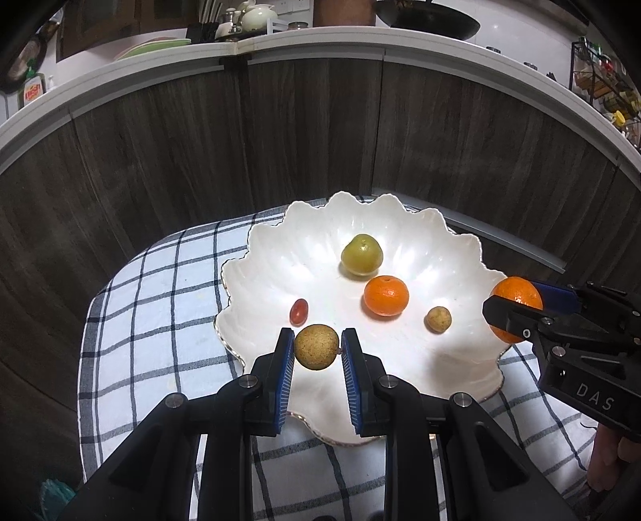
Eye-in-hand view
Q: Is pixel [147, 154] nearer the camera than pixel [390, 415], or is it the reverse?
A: pixel [390, 415]
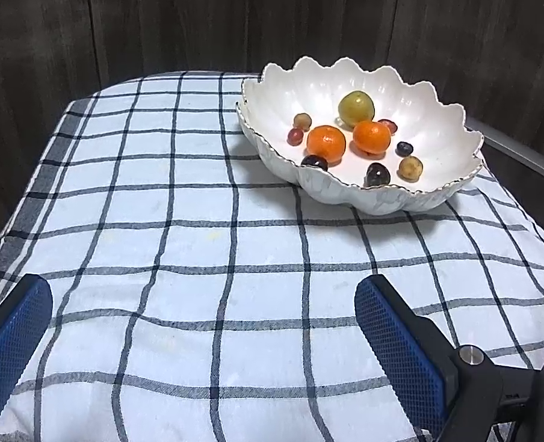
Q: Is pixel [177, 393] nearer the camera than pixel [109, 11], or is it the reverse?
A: pixel [177, 393]
